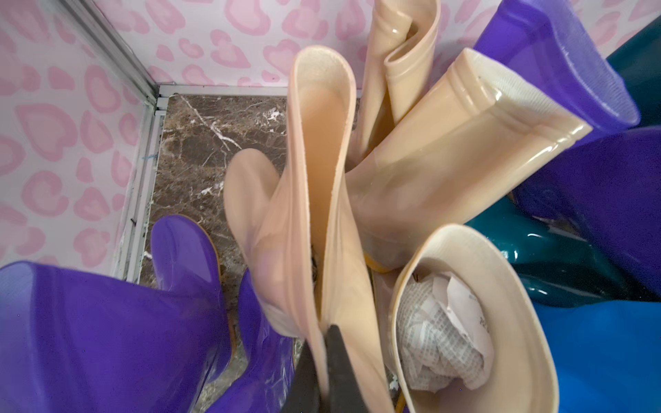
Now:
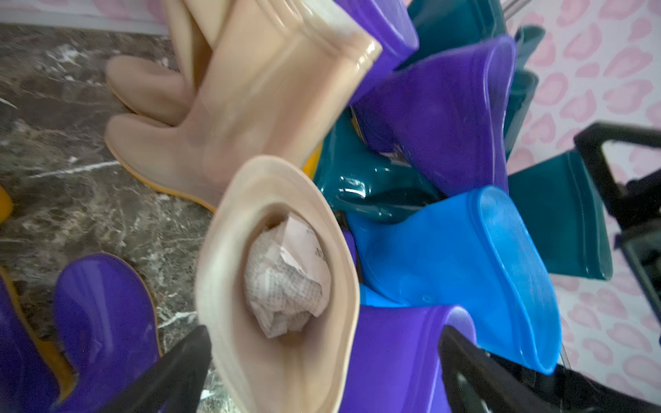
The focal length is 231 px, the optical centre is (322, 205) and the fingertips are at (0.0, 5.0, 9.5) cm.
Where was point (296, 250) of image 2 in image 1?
[459, 313]
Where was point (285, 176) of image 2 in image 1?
[471, 245]
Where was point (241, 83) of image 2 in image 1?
[414, 148]
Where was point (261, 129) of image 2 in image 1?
[422, 189]
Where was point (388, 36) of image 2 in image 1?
[596, 113]
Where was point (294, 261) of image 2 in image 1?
[460, 324]
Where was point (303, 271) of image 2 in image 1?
[468, 337]
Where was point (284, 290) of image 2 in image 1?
[439, 348]
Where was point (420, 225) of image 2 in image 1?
[602, 320]
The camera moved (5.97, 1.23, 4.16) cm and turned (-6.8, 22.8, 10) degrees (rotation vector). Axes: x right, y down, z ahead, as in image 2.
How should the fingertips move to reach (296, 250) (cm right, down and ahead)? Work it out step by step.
In image 1: (459, 313)
Lens distortion: small
Without the rotation = (459, 313) rotated by (6.8, -22.8, -10) degrees = (362, 255)
Parallax in x = 362 − 296 = 66 px
Pixels from centre = 362 − 322 = 40 px
Depth = (focal length × move right − pixels from centre × move ahead) ÷ parallax = (231 × 5.97 − 40 × 4.16) ÷ 66 = (1379.07 − 166.4) ÷ 66 = 1212.67 ÷ 66 = 18.4 cm
Right of the camera ≈ -2.1 cm
Down from the camera ≈ 3.3 cm
From the fingertips = (right, down, depth) − fingertips = (-2.1, 3.3, 18.4) − (0.0, 5.0, 9.5) = (-2.1, -1.7, 8.9) cm
Between the fingers? no
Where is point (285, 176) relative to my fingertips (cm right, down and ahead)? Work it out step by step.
In image 1: (471, 245)
Lens distortion: small
Without the rotation = (471, 245) rotated by (6.8, -22.8, -10) degrees = (364, 198)
Parallax in x = 364 − 285 = 79 px
Pixels from centre = 364 − 322 = 42 px
Depth = (focal length × move right − pixels from centre × move ahead) ÷ parallax = (231 × 5.97 − 42 × 4.16) ÷ 79 = (1379.07 − 174.72) ÷ 79 = 1204.35 ÷ 79 = 15.2 cm
Right of the camera = (x − centre x) × depth ÷ focal length = (285 − 322) × 15.2 ÷ 231 = -2.4 cm
Down from the camera = (y − centre y) × depth ÷ focal length = (176 − 205) × 15.2 ÷ 231 = -1.9 cm
From the fingertips = (right, down, depth) − fingertips = (-2.4, -1.9, 15.2) − (0.0, 5.0, 9.5) = (-2.4, -6.9, 5.7) cm
Between the fingers? no
